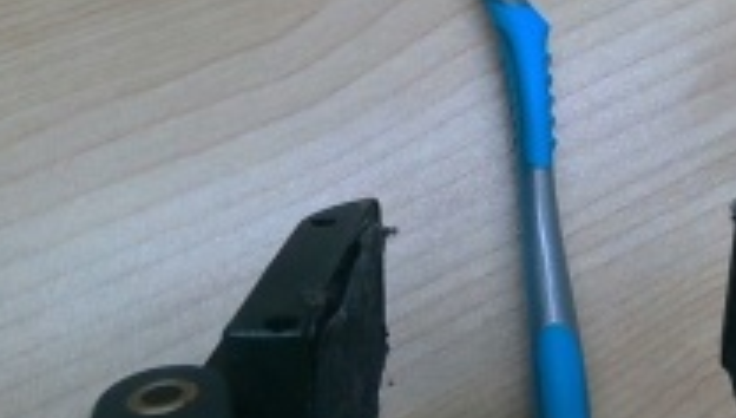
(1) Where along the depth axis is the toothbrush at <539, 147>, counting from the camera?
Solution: The depth at the toothbrush at <539, 147> is 14.4 cm.
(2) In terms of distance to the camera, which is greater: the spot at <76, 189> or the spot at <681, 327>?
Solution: Of the two, the spot at <76, 189> and the spot at <681, 327>, the farther is the spot at <76, 189>.
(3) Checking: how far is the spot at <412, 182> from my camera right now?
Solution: From where the picture was taken, the spot at <412, 182> is about 15.5 cm away.
